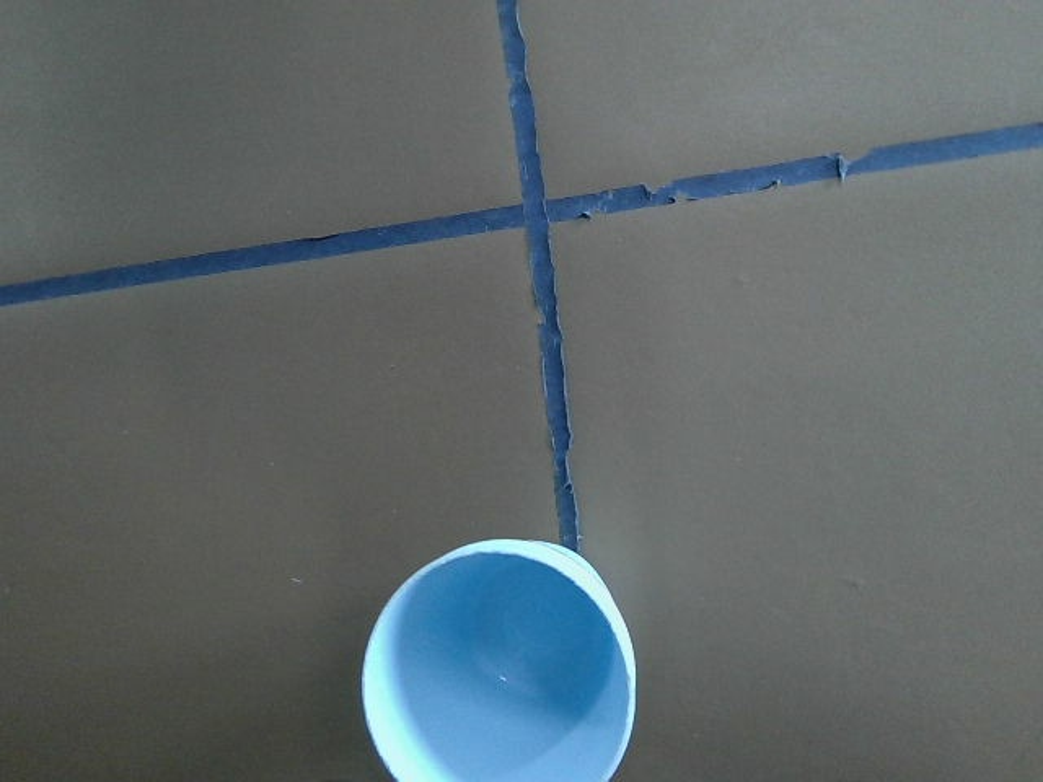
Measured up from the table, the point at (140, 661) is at 0.000 meters.
